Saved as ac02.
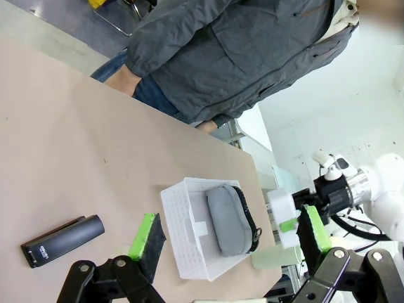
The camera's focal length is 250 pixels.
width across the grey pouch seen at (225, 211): 10.5 cm.
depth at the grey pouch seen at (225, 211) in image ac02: 64.3 cm.
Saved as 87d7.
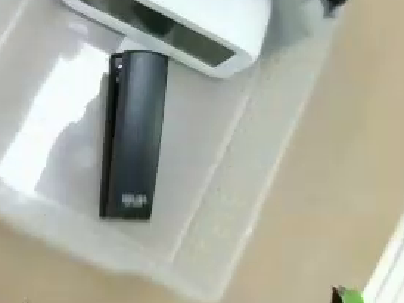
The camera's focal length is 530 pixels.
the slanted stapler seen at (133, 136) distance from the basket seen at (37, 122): 7.1 cm.
